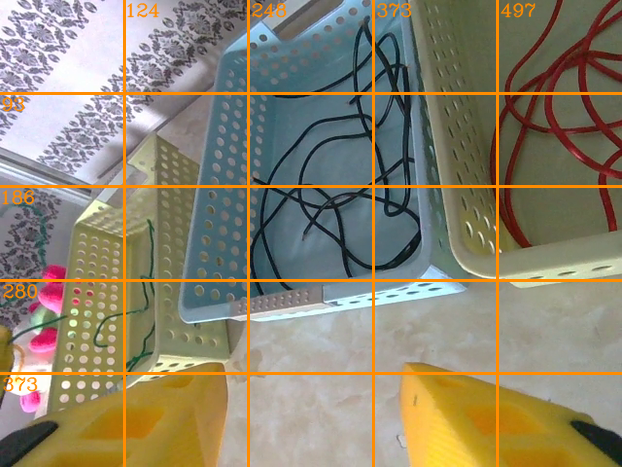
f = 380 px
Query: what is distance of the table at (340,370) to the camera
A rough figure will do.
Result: about 29 cm
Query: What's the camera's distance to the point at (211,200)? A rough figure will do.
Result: about 35 cm
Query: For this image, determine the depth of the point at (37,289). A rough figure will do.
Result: about 73 cm
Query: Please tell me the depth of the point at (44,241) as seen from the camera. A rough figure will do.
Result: about 77 cm
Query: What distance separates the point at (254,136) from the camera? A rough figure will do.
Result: about 41 cm
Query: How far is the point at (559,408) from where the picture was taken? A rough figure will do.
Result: about 7 cm
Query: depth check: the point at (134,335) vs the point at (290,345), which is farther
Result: the point at (134,335)
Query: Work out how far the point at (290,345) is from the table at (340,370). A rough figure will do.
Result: about 6 cm
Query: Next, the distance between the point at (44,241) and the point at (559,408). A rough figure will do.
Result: about 91 cm
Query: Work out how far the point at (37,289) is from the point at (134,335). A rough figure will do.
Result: about 39 cm
